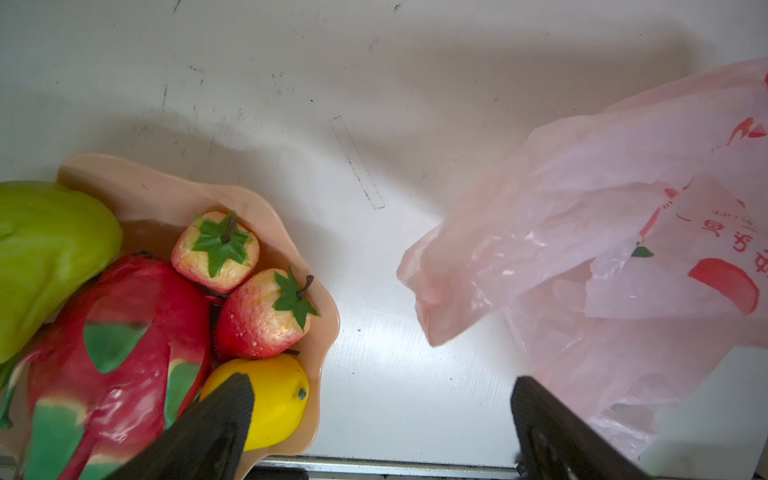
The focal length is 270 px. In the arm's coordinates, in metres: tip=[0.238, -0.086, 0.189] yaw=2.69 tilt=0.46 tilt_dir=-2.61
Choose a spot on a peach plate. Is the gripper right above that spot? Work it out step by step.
Peach plate: at (327, 329)
Going straight down, the gripper lands at: (335, 276)
Gap right in the picture ≈ -0.013 m
Gap up in the picture ≈ -0.026 m
Picture right, in the arm's axes = (cos(yaw), sin(yaw)) = (cos(2.69), sin(2.69)) = (-0.900, 0.436)
Picture up, in the arm's axes = (-sin(yaw), cos(yaw)) = (-0.436, -0.900)
Move = gap right × picture right + gap up × picture up = -0.013 × (-0.900, 0.436) + (-0.026) × (-0.436, -0.900) = (0.023, 0.018) m
Target = tip + move = (0.238, -0.086) + (0.023, 0.018) = (0.261, -0.068) m
Distance to move = √(0.023² + 0.018²) = 0.029 m
Lined up (within 0.02 m)? 0.029 ≥ 0.02, so no
